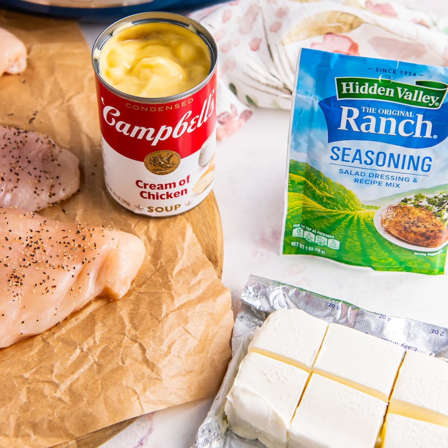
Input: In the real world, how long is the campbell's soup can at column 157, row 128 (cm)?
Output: around 11 centimeters
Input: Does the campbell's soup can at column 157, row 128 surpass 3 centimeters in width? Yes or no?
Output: yes
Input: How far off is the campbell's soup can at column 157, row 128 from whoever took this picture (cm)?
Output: around 64 centimeters
